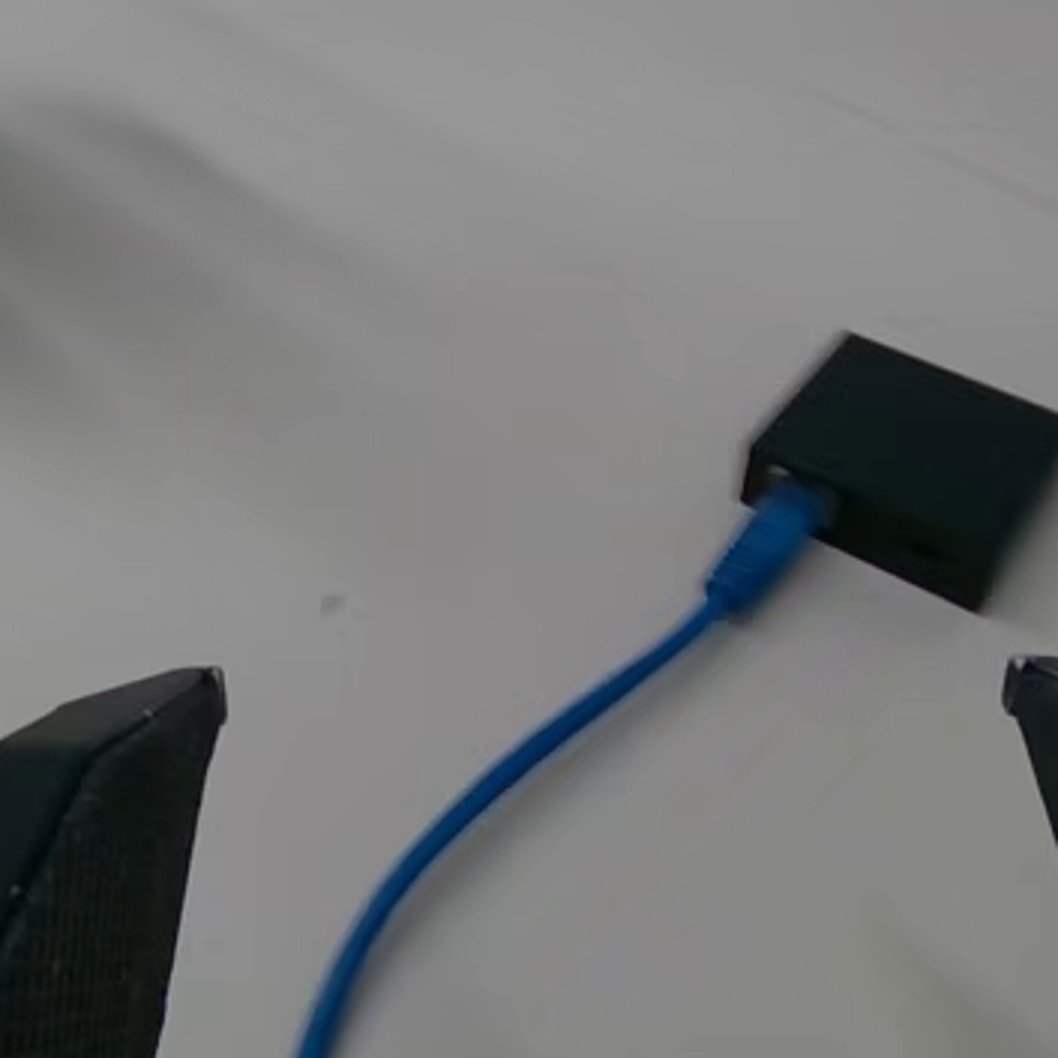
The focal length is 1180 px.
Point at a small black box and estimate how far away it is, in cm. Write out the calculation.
Location: (936, 463)
Endpoints: (787, 405), (1029, 518)
Size in the image = √((1029 − 787)² + (518 − 405)²) = 267 px
Physical size ≈ 4.8 cm
Depth = focal length × physical size / size in the image = 1180 × 4.8 / 267 = 21.2 cm
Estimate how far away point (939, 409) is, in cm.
22.4
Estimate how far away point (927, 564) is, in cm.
21.3
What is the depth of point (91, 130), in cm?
33.6
